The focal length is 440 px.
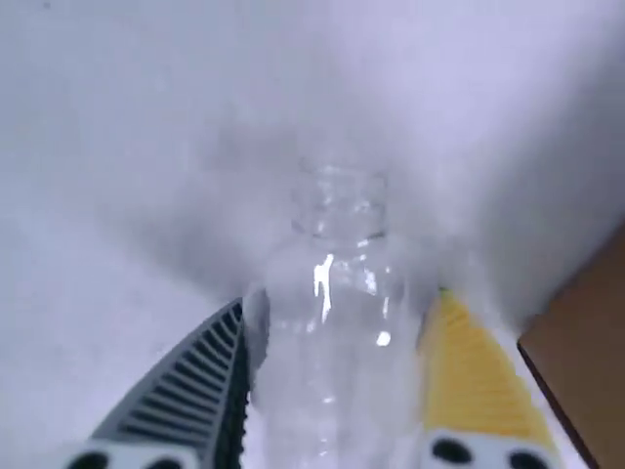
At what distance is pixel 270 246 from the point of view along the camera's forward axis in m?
0.117

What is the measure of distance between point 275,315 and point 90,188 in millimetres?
58

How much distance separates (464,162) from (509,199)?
0.016 meters

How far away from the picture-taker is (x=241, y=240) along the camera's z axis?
0.117 metres

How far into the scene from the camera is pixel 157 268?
0.397 ft

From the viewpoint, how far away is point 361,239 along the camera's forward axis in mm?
117

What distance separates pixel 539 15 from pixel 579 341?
0.080 meters

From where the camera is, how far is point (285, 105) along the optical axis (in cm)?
10.2

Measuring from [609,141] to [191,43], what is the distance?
0.331 ft

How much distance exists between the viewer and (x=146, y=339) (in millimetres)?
131

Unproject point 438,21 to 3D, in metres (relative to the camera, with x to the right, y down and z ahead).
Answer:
(0.027, -0.046, 0.096)

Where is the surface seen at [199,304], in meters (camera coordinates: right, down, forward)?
(-0.033, 0.020, 0.126)

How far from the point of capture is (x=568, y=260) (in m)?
0.121

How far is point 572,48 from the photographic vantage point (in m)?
0.098

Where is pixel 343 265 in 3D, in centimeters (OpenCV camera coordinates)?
(0.8, 0.8, 12.0)

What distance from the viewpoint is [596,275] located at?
4.70 inches

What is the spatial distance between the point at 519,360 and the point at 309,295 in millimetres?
69

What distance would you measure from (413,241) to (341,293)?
0.024m
